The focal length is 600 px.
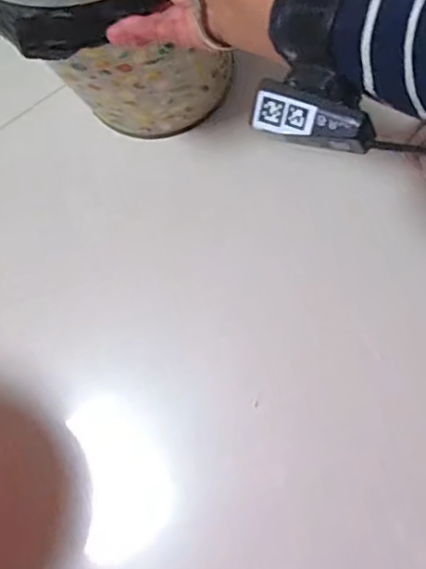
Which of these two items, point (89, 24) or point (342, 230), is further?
point (342, 230)

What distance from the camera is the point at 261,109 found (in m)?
0.340

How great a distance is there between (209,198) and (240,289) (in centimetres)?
13.1

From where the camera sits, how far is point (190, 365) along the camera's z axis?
2.858 feet

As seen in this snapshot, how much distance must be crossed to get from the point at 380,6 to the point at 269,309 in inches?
23.22

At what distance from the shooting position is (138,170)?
0.803 m

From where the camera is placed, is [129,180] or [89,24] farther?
[129,180]

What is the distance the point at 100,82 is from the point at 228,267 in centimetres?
33.9

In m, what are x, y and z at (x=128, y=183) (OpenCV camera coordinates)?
(-0.111, -0.137, 0.807)

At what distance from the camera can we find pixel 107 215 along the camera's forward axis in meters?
0.818

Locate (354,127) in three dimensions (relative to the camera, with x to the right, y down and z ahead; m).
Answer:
(0.077, -0.086, 0.314)

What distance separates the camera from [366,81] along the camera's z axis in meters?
0.298

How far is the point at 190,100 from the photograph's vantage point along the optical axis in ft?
2.146

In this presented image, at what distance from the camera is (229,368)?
866mm

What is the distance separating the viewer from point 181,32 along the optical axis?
425mm

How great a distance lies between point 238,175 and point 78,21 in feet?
1.229

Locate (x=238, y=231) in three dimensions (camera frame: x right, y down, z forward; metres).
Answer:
(0.036, -0.075, 0.826)

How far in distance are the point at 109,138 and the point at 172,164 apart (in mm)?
87

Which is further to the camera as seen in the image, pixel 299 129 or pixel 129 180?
pixel 129 180

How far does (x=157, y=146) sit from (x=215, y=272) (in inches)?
7.43

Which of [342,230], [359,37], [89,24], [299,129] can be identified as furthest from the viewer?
[342,230]

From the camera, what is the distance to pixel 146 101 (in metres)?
0.621

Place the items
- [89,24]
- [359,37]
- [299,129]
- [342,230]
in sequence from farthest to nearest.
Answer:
[342,230] → [89,24] → [299,129] → [359,37]
